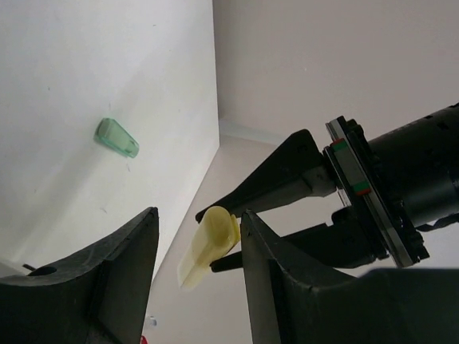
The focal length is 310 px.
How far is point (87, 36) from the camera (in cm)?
28.1
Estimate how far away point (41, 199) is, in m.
0.29
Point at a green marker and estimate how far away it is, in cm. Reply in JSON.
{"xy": [117, 139], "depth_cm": 35.7}
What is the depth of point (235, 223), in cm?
16.5
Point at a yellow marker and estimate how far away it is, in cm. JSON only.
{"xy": [207, 243], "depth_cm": 16.5}
